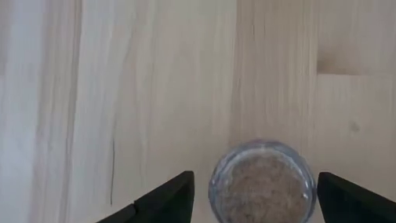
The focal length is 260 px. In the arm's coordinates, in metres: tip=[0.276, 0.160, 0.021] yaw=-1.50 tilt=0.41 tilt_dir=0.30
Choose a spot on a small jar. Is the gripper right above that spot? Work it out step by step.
Small jar: pixel (261, 191)
Spot straight below the gripper: (259, 183)
Offset right in the picture ≈ 0.001 m
Offset up in the picture ≈ 0.000 m
Picture right, in the arm's axes = (cos(yaw), sin(yaw)) = (cos(-1.50), sin(-1.50)) = (0.071, -0.997)
Picture up, in the arm's axes = (-sin(yaw), cos(yaw)) = (0.997, 0.071)
Move = offset right × picture right + offset up × picture up = 0.001 × (0.071, -0.997) + 0.000 × (0.997, 0.071) = (0.000, -0.001) m
Target = tip + move = (0.276, 0.160) + (0.000, -0.001) = (0.276, 0.159) m
Distance to move = √(0.000² + (-0.001)²) = 0.001 m
Lined up (within 0.02 m)? 0.001 < 0.02, so yes
